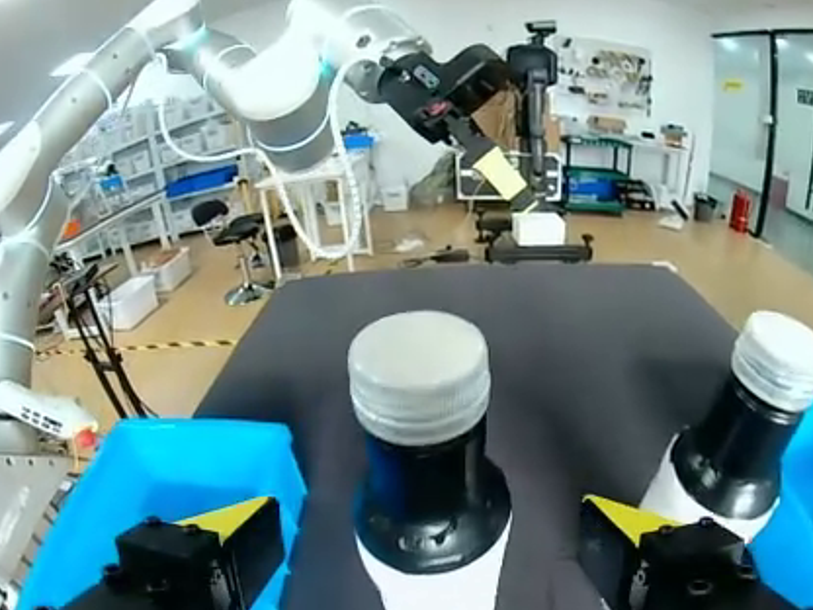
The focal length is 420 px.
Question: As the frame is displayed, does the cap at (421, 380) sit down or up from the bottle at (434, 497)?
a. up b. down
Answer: a.

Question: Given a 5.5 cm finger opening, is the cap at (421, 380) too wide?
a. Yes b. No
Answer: b.

